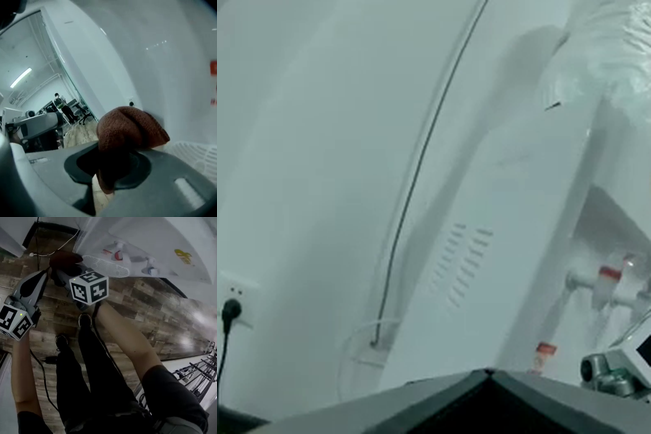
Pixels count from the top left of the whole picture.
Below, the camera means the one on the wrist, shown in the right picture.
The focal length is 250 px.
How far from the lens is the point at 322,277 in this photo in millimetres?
462

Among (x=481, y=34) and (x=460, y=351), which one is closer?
(x=460, y=351)

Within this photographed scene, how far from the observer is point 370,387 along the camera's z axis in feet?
1.561

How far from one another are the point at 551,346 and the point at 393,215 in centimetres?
35.6

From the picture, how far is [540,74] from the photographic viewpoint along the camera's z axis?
1.731ft

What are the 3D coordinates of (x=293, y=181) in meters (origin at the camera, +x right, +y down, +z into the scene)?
(-0.258, -0.069, 0.446)

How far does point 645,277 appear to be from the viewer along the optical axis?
0.281 meters

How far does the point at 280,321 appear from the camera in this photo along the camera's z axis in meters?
0.447

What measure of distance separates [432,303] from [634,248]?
308 mm

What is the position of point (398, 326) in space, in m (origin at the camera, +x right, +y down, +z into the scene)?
(-0.079, 0.220, 0.478)

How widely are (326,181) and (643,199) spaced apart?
19.68 inches

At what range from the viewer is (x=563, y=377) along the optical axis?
257 mm

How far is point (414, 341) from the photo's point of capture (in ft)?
1.235

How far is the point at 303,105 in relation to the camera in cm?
43.4

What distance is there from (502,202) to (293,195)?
1.226 ft

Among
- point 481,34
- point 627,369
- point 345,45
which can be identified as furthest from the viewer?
point 481,34
